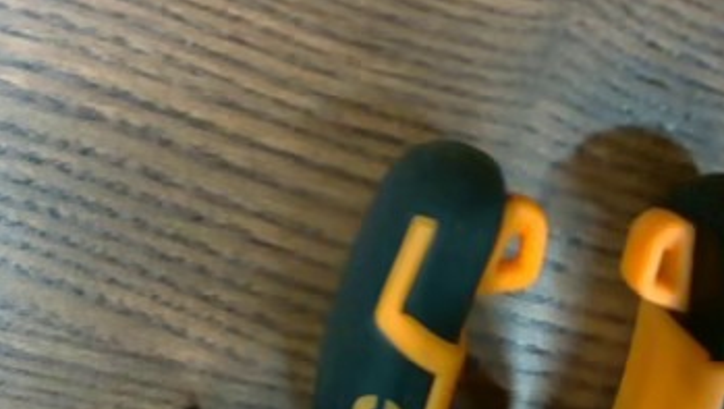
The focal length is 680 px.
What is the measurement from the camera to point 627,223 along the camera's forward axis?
9.1 cm

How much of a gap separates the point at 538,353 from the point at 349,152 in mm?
40

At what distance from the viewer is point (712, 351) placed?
0.246ft

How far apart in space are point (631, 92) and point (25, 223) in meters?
0.078

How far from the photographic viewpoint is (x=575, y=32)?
82 mm

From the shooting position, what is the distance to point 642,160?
8.8 cm

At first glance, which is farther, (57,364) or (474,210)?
(57,364)

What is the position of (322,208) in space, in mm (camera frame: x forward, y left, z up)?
(86, 5, -1)

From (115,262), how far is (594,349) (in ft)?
0.220

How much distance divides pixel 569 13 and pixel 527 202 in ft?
0.083

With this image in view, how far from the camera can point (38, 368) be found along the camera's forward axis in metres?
0.090

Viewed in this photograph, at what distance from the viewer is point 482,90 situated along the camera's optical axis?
0.083 m

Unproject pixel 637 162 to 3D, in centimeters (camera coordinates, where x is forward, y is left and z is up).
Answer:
(8.8, -3.6, 0.5)

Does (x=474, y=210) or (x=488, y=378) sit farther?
(x=488, y=378)

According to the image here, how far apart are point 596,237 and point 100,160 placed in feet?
0.213

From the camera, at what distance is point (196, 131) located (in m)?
0.082

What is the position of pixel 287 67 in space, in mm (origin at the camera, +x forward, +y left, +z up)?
(80, 9, 16)

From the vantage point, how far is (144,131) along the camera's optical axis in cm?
8.1

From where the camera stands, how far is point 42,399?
9.2 cm

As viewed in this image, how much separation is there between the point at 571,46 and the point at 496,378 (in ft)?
0.154
